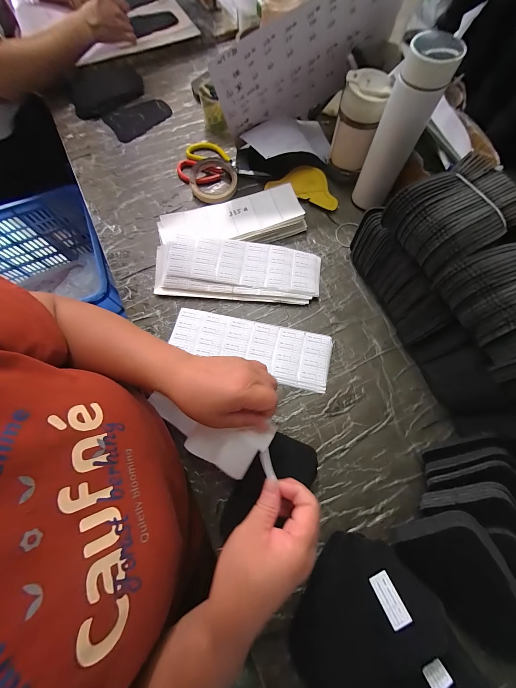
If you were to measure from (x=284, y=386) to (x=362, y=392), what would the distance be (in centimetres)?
11.8

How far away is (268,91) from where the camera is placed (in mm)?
439

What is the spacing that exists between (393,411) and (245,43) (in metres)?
0.57

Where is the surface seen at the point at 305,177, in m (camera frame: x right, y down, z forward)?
(0.099, -0.345, 0.511)

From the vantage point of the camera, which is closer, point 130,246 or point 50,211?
point 130,246

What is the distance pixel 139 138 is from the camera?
0.56 meters

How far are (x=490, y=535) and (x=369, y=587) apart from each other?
5.52 inches

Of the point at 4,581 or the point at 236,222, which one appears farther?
the point at 236,222

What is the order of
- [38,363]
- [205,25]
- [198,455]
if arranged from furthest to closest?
[205,25] → [198,455] → [38,363]

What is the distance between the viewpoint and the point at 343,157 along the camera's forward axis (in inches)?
18.35

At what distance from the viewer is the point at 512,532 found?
0.902 feet

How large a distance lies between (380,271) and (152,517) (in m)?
0.43

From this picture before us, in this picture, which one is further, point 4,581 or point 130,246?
point 130,246

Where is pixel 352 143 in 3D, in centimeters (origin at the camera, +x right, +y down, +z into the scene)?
(16.7, -35.7, 43.5)

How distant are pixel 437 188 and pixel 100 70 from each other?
0.83 m

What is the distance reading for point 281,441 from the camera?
13.80 inches

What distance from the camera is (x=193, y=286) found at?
439 millimetres

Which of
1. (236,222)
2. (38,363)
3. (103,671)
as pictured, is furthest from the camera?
(236,222)

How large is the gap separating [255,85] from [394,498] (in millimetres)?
672

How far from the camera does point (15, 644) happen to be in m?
0.16

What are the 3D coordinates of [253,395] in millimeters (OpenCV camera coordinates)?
(-4, 51, 267)

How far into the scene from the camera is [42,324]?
27.5 cm

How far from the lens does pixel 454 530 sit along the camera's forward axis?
0.28 metres
